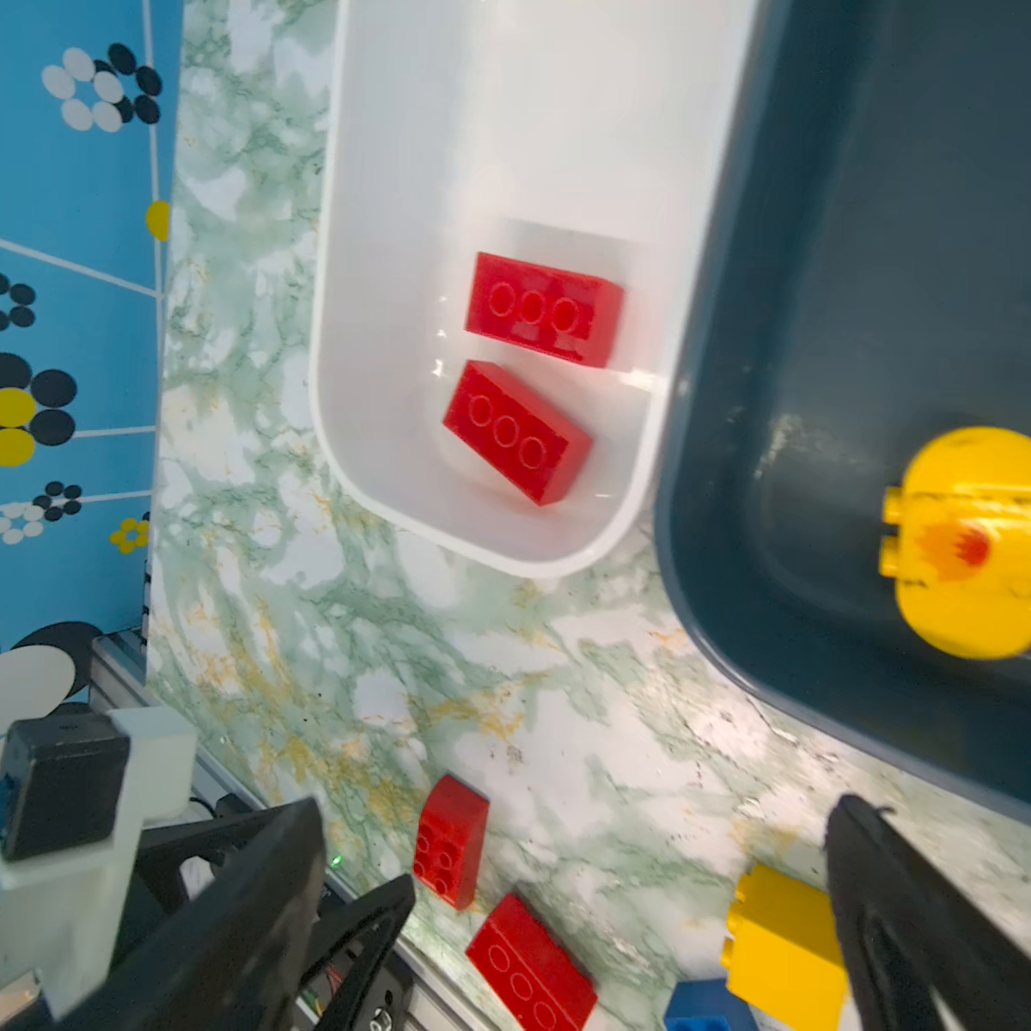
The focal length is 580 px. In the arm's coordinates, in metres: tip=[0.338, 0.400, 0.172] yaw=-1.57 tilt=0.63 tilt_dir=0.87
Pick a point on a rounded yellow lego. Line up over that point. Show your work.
Rounded yellow lego: pixel (976, 509)
Where the gripper would land: (710, 659)
Gap right in the image ~ 0.067 m
Gap up in the image ~ 0.044 m
Image right, in the arm's axes = (cos(yaw), sin(yaw)) = (cos(-1.57), sin(-1.57)) = (0.001, -1.000)
Image up, in the arm's axes = (-sin(yaw), cos(yaw)) = (1.000, 0.001)
Move = gap right * image right + gap up * image up = 0.067 * (0.001, -1.000) + 0.044 * (1.000, 0.001) = (0.044, -0.067) m
Target = tip + move = (0.338, 0.400) + (0.044, -0.067) = (0.382, 0.333) m
Length of the move = sqrt(0.044**2 + (-0.067)**2) = 0.080 m
Lined up to begin with (within 0.02 m)? 0.080 >= 0.02, so no
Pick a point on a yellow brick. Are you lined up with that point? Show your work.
Yellow brick: pixel (781, 957)
Where the gripper would land: (710, 659)
Gap right in the image ~ 0.017 m
Gap up in the image ~ -0.115 m
Image right, in the arm's axes = (cos(yaw), sin(yaw)) = (cos(-1.57), sin(-1.57)) = (0.001, -1.000)
Image up, in the arm's axes = (-sin(yaw), cos(yaw)) = (1.000, 0.001)
Move = gap right * image right + gap up * image up = 0.017 * (0.001, -1.000) + (-0.115) * (1.000, 0.001) = (-0.115, -0.017) m
Target = tip + move = (0.338, 0.400) + (-0.115, -0.017) = (0.223, 0.383) m
Length of the move = sqrt((-0.115)**2 + (-0.017)**2) = 0.116 m
Lined up (within 0.02 m)? 0.116 >= 0.02, so no
